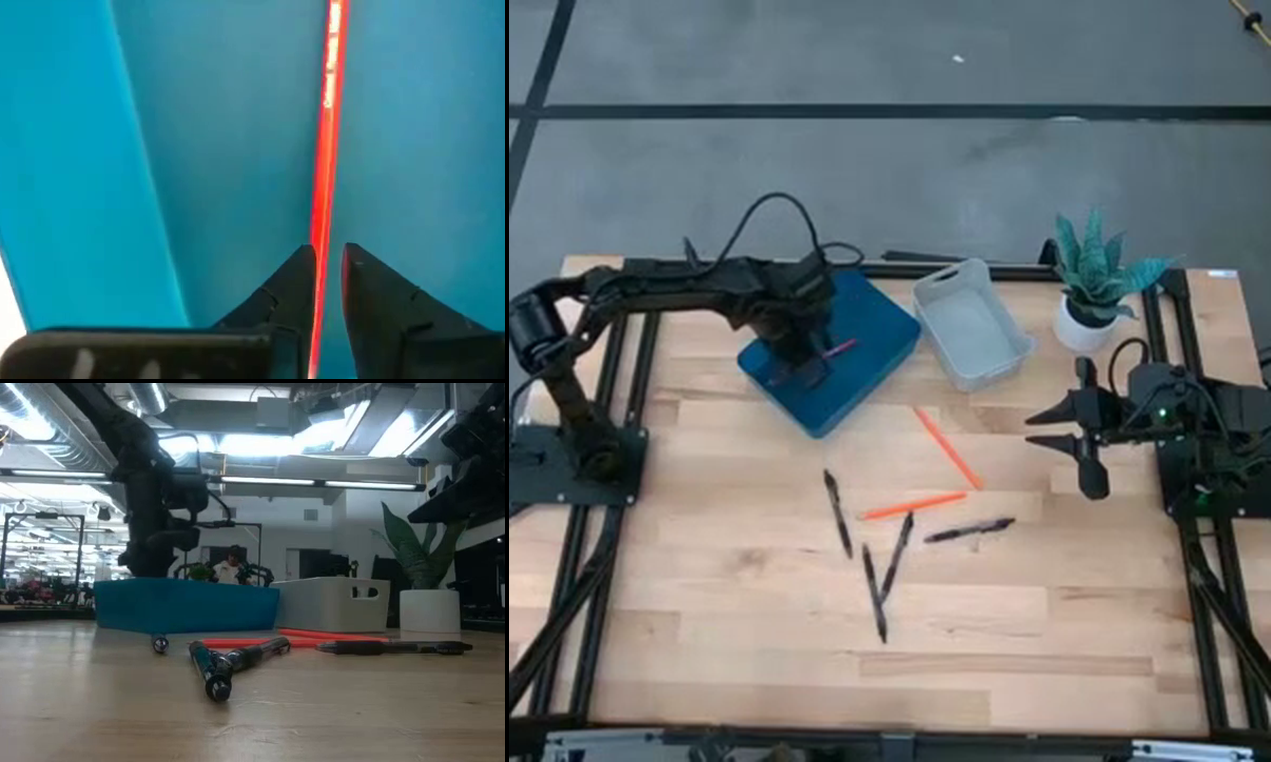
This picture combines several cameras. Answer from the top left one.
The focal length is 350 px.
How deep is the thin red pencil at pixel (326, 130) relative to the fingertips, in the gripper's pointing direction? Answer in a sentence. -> The approach depth from the fingertips to the thin red pencil at pixel (326, 130) is about 3.5 cm.
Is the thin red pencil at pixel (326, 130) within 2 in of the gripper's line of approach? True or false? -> True
